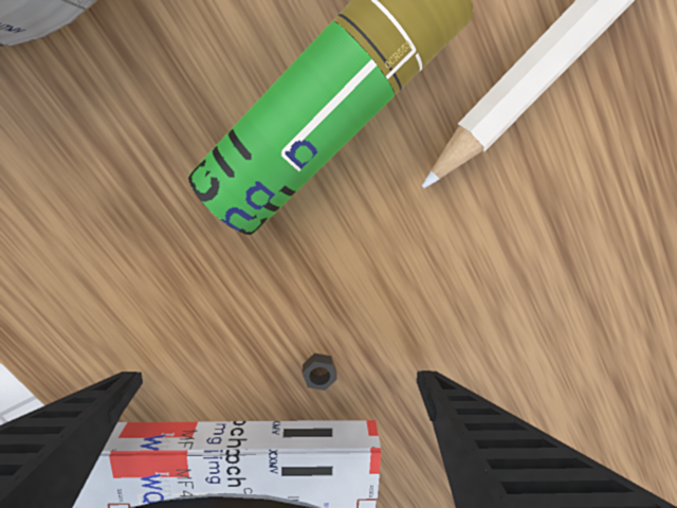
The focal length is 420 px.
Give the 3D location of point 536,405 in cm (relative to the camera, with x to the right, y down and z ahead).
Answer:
(6.8, 5.2, 14.2)

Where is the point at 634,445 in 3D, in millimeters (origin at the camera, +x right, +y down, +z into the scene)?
(107, 69, 150)

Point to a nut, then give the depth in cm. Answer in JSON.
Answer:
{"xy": [321, 379], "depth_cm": 13.1}

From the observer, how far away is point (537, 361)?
0.136 metres

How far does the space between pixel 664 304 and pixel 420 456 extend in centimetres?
9.4

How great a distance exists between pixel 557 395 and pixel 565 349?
0.018 meters

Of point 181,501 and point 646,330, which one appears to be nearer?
point 181,501

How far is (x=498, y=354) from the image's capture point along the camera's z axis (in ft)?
0.440

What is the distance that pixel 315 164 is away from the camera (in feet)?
0.311

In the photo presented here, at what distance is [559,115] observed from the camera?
11.0 cm

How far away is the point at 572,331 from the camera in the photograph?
0.133 metres

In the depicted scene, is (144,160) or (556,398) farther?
(556,398)

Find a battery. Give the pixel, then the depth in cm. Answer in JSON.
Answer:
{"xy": [322, 104], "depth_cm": 8.6}

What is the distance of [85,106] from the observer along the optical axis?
0.104 m

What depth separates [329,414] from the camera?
0.139m

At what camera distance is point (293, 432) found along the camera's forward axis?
13.4 cm

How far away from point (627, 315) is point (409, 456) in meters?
0.086

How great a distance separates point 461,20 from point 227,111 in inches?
2.30

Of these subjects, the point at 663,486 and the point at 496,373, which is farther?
the point at 663,486
